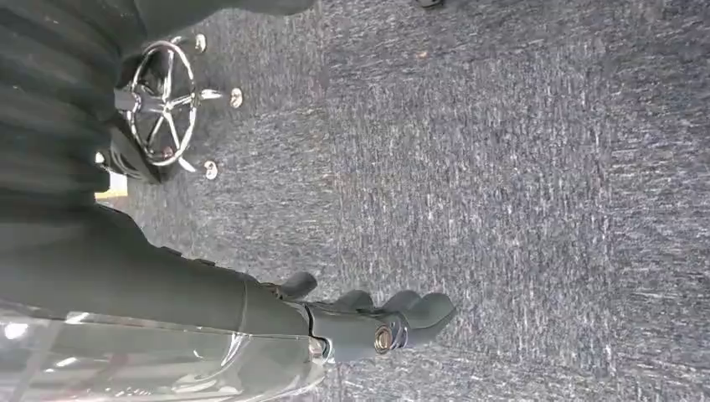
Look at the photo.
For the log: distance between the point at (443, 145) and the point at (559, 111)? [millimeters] 186 mm.
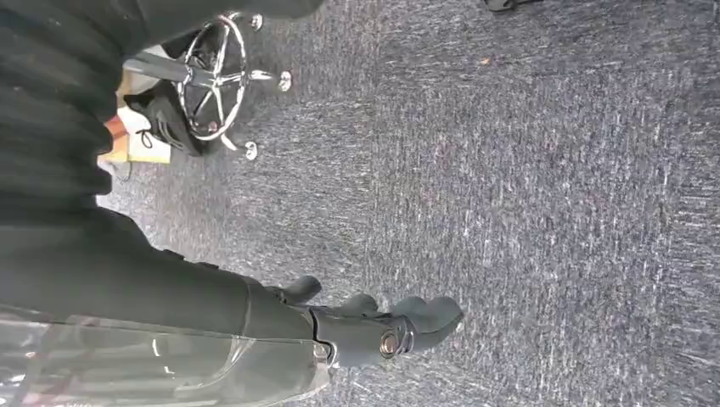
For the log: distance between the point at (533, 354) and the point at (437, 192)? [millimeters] 308 mm.
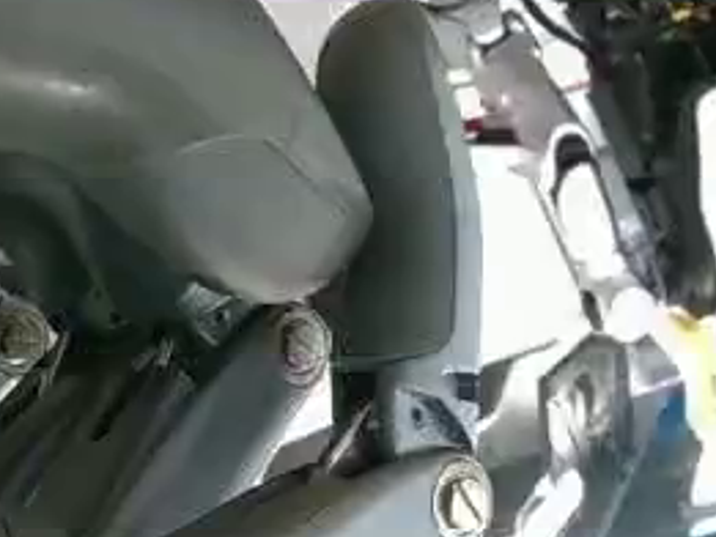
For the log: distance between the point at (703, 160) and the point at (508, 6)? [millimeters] 418 mm.
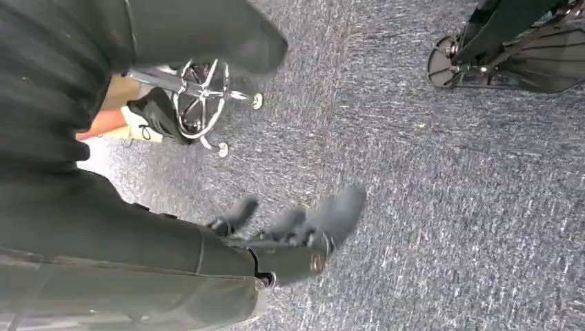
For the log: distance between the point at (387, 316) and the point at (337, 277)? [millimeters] 131 mm.
